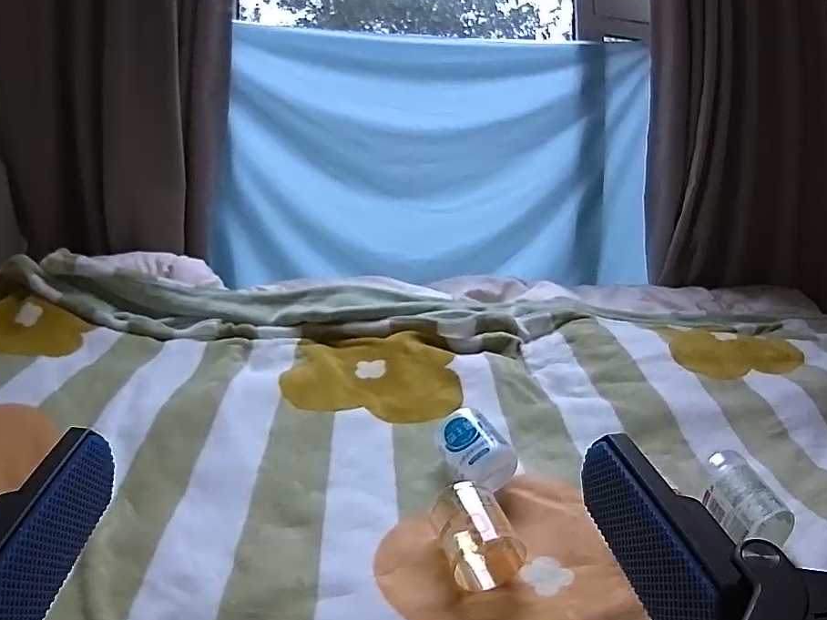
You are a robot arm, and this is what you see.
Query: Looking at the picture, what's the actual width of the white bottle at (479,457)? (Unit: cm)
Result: about 5.8cm
